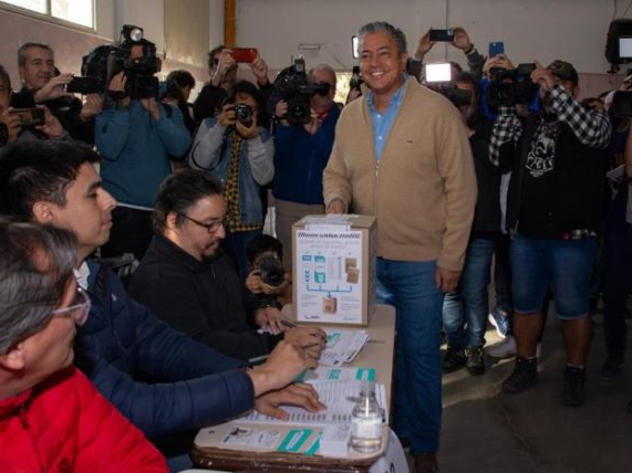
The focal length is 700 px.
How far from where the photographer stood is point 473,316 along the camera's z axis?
12.8 feet

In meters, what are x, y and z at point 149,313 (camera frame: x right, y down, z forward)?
(-0.44, 0.20, 1.89)

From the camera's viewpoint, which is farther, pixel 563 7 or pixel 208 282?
pixel 563 7

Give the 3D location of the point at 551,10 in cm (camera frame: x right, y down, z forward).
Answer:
(326, -313, 949)

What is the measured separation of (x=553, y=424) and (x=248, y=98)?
230 cm

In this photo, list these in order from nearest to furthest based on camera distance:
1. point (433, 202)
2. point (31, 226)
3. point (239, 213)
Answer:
point (31, 226) < point (433, 202) < point (239, 213)

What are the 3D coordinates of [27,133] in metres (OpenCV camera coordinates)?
(-1.37, -0.49, 3.41)

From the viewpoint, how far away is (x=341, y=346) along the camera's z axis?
2070mm

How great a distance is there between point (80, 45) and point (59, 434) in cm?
500

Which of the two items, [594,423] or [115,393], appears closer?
[115,393]

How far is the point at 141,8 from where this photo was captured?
22.5 ft

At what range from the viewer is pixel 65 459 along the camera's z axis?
1297mm

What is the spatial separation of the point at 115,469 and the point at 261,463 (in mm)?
283

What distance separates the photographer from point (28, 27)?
4990 mm

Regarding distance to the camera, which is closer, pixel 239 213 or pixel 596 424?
pixel 596 424

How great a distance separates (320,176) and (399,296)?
1.40m

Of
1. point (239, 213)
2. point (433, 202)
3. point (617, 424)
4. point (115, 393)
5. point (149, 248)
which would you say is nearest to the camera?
point (115, 393)

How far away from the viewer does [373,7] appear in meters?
9.76

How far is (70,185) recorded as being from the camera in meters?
1.70

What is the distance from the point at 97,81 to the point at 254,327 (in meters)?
1.69

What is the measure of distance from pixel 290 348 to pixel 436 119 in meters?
1.18

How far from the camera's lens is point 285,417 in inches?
63.6

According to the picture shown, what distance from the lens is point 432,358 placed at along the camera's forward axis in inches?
104
